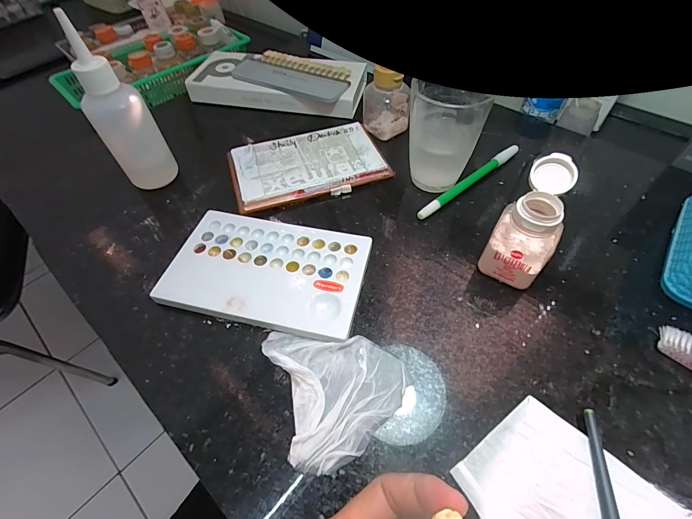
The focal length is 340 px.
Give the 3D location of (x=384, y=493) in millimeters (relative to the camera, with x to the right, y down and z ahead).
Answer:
(19, 115, 167)

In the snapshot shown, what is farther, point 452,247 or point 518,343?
point 452,247

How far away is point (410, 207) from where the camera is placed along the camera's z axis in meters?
0.32

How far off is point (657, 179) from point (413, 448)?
350 millimetres

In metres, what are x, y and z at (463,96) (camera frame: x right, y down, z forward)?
(0.102, -0.142, 0.298)

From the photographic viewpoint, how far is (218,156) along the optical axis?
367mm

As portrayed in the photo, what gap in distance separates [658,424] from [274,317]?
0.25 meters

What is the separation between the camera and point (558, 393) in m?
0.22

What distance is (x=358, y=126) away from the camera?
0.38 m

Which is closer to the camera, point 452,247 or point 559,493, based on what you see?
point 559,493

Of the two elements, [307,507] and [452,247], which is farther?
[452,247]

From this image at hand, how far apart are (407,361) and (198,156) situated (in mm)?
304

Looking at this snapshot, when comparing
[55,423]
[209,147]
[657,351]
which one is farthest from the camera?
[55,423]

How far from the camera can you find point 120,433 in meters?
1.10

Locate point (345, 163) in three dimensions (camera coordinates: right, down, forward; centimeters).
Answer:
(-0.1, -9.6, 33.9)

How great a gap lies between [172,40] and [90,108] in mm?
369

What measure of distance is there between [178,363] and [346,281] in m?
0.13

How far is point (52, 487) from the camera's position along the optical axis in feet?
3.60

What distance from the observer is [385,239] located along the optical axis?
0.975 feet

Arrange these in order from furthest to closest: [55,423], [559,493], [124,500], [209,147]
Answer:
[55,423], [124,500], [209,147], [559,493]

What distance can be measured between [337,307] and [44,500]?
146.5cm

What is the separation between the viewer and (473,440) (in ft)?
0.67

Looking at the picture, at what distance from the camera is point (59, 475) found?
1.11m
